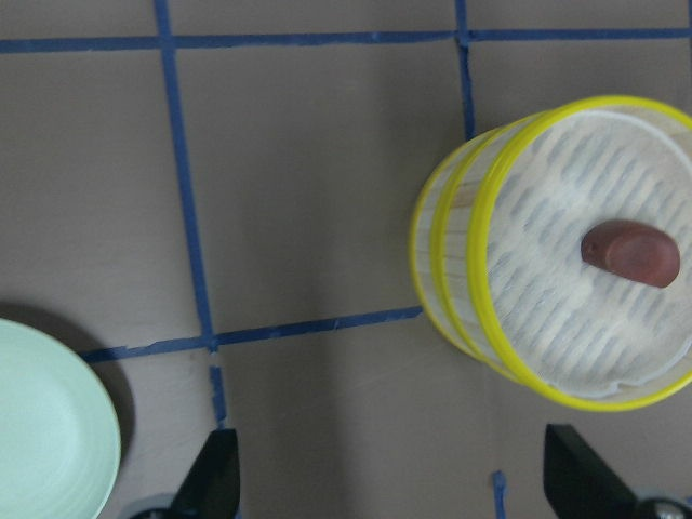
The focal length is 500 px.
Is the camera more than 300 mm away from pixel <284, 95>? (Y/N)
Y
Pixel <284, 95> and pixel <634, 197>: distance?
Estimated: 283 mm.
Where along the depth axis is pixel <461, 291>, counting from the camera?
It's 347 mm away.
